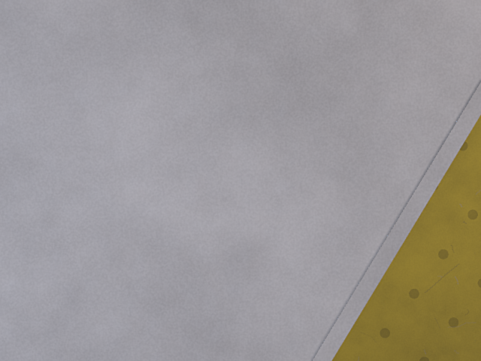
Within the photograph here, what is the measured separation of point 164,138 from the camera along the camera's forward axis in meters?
0.469

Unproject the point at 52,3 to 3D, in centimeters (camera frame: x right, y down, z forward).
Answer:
(-6.8, -6.4, 46.6)

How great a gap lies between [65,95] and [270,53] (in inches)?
2.96

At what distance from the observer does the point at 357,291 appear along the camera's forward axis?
0.472m

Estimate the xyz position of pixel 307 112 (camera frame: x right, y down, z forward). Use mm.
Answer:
(24, -25, 468)

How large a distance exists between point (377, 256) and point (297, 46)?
0.081 m

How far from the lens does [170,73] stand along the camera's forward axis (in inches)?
18.41

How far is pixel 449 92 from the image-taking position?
46.8 centimetres

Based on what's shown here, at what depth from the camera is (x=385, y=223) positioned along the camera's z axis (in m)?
0.471

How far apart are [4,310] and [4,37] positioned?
0.099 m

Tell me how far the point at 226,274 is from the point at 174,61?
79 mm

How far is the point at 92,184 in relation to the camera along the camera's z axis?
0.470 m

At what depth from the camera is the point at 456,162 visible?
41.14 inches

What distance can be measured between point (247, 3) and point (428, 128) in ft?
0.260

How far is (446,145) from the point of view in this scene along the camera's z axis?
0.468m

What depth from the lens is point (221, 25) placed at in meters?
0.467

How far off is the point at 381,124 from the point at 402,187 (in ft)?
0.079

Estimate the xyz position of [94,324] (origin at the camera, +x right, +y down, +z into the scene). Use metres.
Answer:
(-0.053, 0.052, 0.473)
